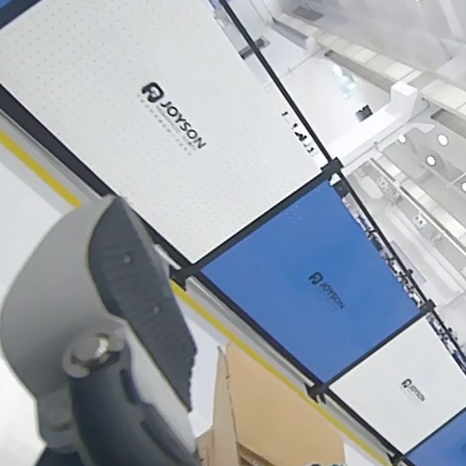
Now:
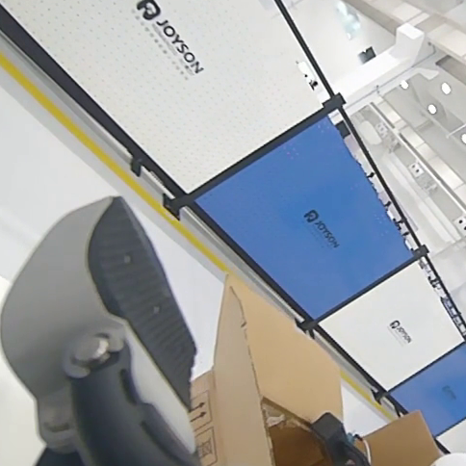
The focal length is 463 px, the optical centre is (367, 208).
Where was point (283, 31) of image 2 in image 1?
[278, 102]
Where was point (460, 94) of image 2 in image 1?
[457, 145]
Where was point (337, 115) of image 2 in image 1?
[335, 177]
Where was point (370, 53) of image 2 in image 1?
[366, 111]
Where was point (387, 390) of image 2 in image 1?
[404, 453]
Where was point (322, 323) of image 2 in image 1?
[332, 386]
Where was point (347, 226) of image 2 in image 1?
[352, 286]
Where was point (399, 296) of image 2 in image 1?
[409, 352]
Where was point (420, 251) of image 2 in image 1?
[426, 306]
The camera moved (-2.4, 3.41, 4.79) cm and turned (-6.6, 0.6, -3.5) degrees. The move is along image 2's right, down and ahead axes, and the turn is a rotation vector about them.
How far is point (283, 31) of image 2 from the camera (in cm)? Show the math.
Same point in image 1: (278, 102)
Lens distortion: small
With the camera's turn undone = (278, 102) rotated by (6.6, -0.6, 3.5) degrees = (278, 38)
Disparity in y = 38 − 31 = 7 px, too small to triangulate
Depth by eye ≈ 237.4 cm
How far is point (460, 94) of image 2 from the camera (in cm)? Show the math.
Same point in image 1: (457, 145)
Lens distortion: small
With the camera's turn undone = (457, 145) rotated by (6.6, -0.6, 3.5) degrees = (459, 95)
Disparity in x = 459 − 460 = -1 px, too small to triangulate
Depth by eye ≈ 1224.8 cm
